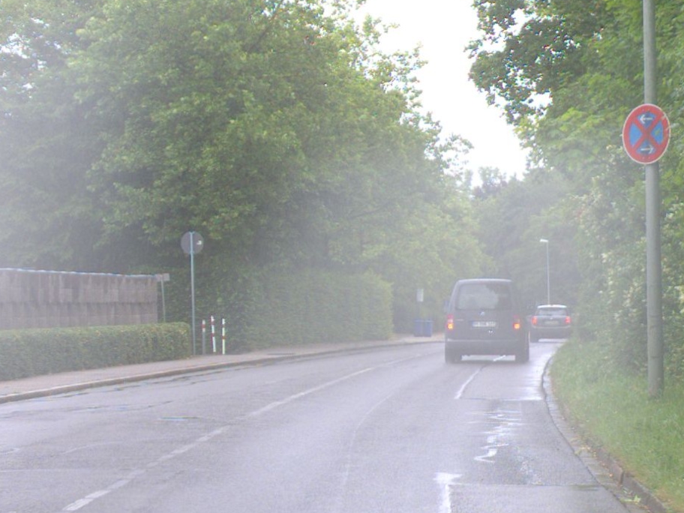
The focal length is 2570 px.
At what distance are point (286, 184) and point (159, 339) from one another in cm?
1529

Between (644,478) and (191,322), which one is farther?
(191,322)

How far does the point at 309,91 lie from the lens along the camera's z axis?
243 ft

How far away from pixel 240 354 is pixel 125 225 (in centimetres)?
1370

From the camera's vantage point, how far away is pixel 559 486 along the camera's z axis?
1963 cm

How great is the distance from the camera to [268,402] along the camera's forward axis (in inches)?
1302

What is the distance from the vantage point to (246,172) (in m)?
72.4

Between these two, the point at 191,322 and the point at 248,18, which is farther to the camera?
the point at 248,18

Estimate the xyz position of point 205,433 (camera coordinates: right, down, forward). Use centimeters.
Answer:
(-141, 181, 2651)

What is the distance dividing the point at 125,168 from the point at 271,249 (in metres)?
4.94

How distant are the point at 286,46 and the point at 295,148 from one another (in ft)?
16.1

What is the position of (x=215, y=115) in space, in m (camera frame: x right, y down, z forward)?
(-3.64, -4.03, 74.30)

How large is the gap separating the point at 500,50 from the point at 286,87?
2234 cm

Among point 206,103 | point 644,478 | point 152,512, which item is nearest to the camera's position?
point 152,512

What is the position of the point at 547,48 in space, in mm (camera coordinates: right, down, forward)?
(4081, -4103, 50992)

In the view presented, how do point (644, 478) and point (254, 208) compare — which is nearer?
point (644, 478)

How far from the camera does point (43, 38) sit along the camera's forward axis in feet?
257

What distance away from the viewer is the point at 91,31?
253ft

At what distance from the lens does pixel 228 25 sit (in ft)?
236

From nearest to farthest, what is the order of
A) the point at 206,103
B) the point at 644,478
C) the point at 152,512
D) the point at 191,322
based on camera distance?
1. the point at 152,512
2. the point at 644,478
3. the point at 191,322
4. the point at 206,103

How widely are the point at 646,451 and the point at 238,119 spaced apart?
175 feet

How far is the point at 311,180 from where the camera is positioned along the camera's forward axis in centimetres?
7323

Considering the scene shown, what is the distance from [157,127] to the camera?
244ft
